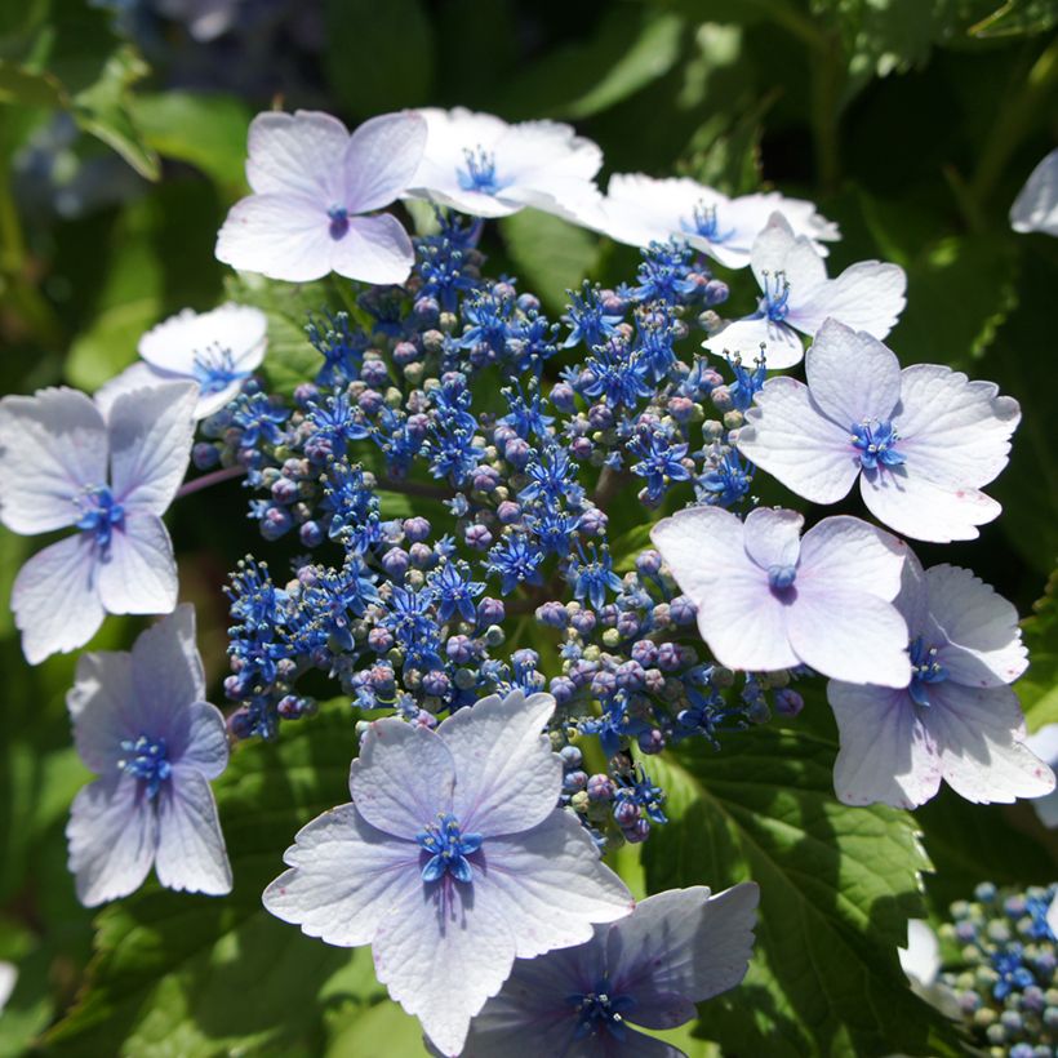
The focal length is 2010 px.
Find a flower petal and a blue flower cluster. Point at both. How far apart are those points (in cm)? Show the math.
Flower petal: at (343, 879), depth ≈ 23.6 cm
Blue flower cluster: at (494, 512), depth ≈ 25.4 cm
Difference in the image plane ≈ 4.7 cm
Depth difference = 25.4 − 23.6 = 1.8 cm
Distance = √(difference in the image plane² + depth difference²) = √(4.7² + 1.8²) = 5.0 cm
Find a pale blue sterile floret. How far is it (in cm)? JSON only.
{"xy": [146, 768], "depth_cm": 26.7}
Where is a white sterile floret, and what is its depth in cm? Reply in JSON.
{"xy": [884, 436], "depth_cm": 24.7}
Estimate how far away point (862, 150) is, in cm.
36.5
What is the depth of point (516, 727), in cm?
23.5
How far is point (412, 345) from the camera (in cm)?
26.5
